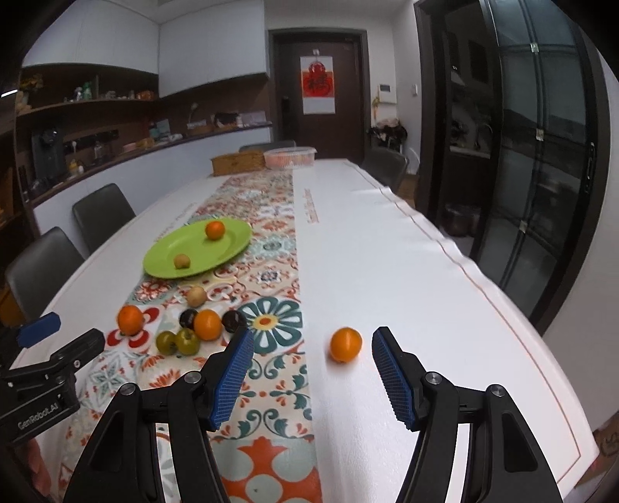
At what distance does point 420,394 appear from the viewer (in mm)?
68

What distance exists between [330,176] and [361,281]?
65.9 centimetres

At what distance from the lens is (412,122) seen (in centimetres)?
172.3

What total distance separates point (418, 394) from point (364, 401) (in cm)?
13.6

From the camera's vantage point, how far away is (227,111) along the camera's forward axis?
183.9 centimetres

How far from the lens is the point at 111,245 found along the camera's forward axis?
500 millimetres

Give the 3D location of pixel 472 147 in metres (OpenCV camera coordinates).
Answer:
(1.860, -1.385, 2.063)

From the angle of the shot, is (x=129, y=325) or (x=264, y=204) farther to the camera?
(x=264, y=204)

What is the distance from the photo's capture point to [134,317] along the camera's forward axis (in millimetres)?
238

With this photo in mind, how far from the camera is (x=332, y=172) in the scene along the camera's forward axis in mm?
929

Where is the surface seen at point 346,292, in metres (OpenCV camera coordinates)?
(0.043, 0.034, 0.309)

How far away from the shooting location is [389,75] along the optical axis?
1.74m

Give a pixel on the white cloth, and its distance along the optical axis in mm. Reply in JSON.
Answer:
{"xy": [387, 271], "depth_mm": 344}

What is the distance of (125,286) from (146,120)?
2451 mm

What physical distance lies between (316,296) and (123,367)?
10.57 inches

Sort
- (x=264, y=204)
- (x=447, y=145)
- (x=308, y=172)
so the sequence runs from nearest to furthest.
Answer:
(x=264, y=204) < (x=308, y=172) < (x=447, y=145)

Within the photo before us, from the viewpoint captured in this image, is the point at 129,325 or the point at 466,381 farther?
the point at 129,325

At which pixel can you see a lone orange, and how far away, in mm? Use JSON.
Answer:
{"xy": [345, 343], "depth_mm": 210}

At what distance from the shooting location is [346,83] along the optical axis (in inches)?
76.54
